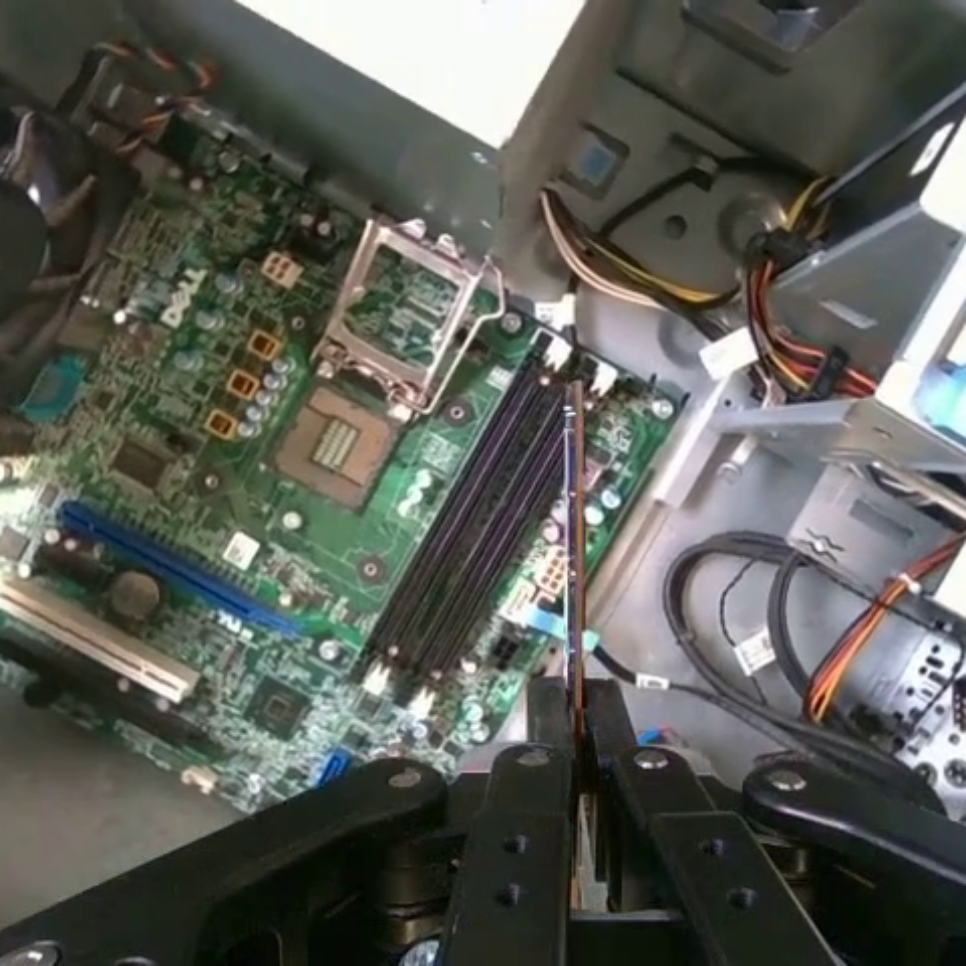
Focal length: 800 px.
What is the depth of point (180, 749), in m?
0.337
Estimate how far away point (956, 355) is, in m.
0.185
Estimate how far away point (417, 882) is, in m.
0.106
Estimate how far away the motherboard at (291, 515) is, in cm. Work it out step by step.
Real size ≈ 24.7 cm
Opposite edges: (162, 766), (433, 240)
Size in pixels = √((433 - 162)² + (766 - 240)²) = 592 px
Depth = focal length × real size / size in pixels = 800 × 24.7 / 592 = 33.4 cm
